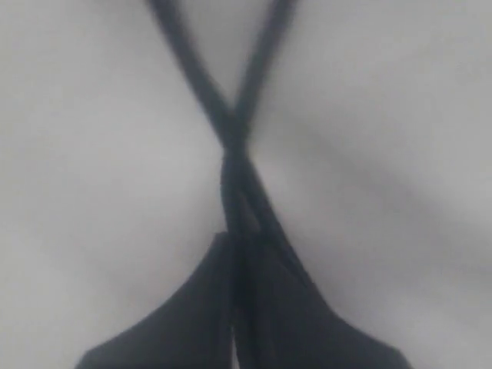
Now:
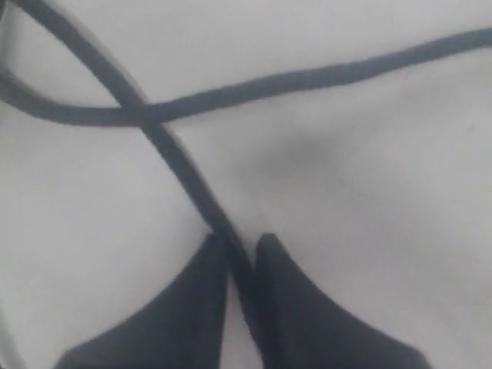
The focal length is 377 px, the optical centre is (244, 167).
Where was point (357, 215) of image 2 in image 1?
out of view
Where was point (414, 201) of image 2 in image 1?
out of view
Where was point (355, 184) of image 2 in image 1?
out of view
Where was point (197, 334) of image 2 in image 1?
on the gripper
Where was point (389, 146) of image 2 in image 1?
out of view
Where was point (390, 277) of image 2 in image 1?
out of view
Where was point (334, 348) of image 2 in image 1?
on the gripper
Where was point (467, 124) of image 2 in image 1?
out of view
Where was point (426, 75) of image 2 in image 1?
out of view
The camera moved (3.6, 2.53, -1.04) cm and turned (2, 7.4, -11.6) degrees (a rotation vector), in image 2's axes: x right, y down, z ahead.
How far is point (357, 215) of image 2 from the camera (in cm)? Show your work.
In image 1: out of view, so can't triangulate
Depth ~ 13.0 cm
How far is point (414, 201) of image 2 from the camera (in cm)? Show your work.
In image 1: out of view, so can't triangulate
Depth ~ 12.9 cm
